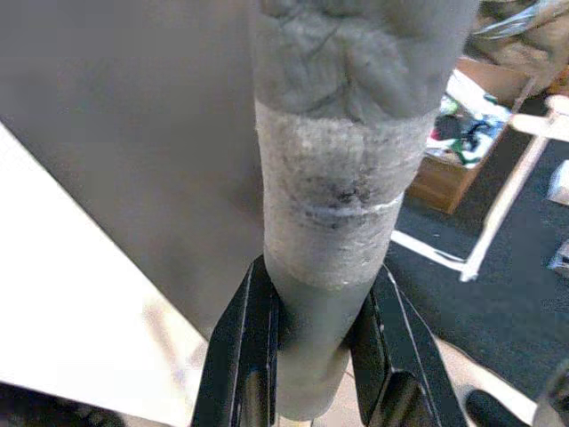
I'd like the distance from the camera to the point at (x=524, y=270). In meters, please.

The point at (x=524, y=270) sits about 0.852 m away.

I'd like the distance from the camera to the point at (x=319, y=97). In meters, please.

The point at (x=319, y=97) sits about 0.070 m away.

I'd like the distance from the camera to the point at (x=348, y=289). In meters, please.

The point at (x=348, y=289) sits about 0.070 m away.

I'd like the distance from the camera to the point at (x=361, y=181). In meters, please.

The point at (x=361, y=181) sits about 0.058 m away.

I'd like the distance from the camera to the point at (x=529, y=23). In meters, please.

The point at (x=529, y=23) sits about 0.951 m away.

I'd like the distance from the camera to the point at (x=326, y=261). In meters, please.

The point at (x=326, y=261) sits about 0.064 m away.

